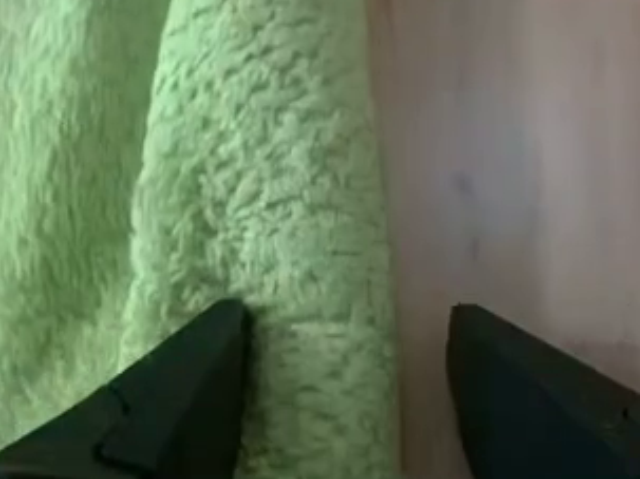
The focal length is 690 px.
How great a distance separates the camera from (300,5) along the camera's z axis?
106 mm

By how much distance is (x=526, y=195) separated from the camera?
11.1 centimetres

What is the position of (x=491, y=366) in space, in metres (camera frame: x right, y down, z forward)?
(0.022, 0.016, 0.089)

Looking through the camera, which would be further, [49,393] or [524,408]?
[49,393]

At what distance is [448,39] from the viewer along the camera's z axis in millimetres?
121

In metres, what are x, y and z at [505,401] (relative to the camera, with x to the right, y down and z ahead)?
(0.023, 0.020, 0.085)

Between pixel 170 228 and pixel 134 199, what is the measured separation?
17mm

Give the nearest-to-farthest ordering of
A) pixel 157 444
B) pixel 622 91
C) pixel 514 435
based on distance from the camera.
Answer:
pixel 157 444, pixel 514 435, pixel 622 91

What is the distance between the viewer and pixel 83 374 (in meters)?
0.12

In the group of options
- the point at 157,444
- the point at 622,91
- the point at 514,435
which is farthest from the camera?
the point at 622,91

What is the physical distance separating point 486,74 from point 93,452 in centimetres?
8.9

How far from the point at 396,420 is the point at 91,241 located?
62mm

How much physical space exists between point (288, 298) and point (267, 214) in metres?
0.01

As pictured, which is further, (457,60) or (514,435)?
(457,60)

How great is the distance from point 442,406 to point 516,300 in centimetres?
2.0

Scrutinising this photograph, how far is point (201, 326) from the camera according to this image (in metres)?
0.09

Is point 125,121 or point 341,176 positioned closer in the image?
point 341,176

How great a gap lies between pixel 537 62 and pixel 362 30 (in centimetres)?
3.1

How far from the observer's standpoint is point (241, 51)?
0.11 meters

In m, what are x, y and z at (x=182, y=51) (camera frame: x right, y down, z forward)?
(-0.022, -0.030, 0.109)

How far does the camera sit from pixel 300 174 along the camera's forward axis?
0.10 metres

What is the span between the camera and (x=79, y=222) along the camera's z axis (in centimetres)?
12.2

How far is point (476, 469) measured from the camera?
0.10 metres
